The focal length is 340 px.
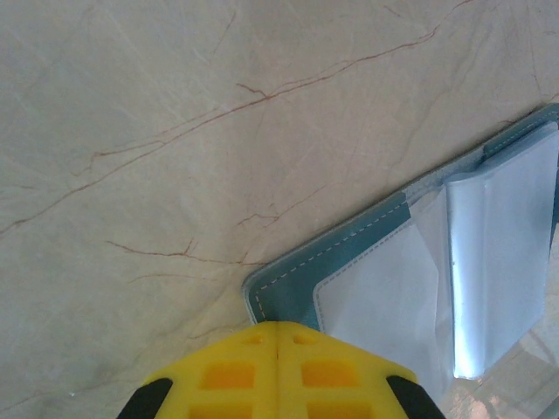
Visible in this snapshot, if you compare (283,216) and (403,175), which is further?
(403,175)

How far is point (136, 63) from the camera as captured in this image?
0.205ft

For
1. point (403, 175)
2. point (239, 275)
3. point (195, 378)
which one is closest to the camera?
point (195, 378)

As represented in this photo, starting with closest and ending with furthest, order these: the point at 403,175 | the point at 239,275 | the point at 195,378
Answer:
the point at 195,378 < the point at 239,275 < the point at 403,175

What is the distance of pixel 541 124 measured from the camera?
14.2 centimetres

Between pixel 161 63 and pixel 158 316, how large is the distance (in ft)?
0.175

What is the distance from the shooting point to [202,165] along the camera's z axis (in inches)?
2.90

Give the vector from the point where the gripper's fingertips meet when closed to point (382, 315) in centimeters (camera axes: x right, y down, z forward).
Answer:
(3.4, -0.1, 1.9)

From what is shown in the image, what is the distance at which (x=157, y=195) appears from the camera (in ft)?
0.230

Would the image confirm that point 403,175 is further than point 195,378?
Yes

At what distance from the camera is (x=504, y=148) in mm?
129

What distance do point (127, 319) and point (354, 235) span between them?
6.2cm

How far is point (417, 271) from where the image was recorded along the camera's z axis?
0.383 feet

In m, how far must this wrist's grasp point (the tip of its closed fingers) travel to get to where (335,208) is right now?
0.040

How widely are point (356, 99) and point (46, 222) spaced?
77 mm

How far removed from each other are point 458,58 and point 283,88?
67 mm

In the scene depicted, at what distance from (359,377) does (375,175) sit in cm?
5.9

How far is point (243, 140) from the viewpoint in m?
0.077

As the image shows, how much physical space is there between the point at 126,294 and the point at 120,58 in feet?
0.152

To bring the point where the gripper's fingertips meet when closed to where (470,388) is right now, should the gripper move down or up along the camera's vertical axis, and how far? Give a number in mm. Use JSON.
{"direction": "down", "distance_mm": 59}

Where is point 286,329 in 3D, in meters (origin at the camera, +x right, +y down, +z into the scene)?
(0.003, 0.029, 0.083)

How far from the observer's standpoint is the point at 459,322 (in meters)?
0.136

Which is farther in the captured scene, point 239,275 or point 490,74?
point 490,74

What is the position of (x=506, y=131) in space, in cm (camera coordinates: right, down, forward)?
(9.1, -3.1, 13.3)

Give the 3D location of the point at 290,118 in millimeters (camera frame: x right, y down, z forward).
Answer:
(4, -22, 82)

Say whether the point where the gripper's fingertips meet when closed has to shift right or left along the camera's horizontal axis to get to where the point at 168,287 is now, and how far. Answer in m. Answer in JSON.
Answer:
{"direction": "left", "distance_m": 0.025}

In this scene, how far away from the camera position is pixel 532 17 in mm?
125
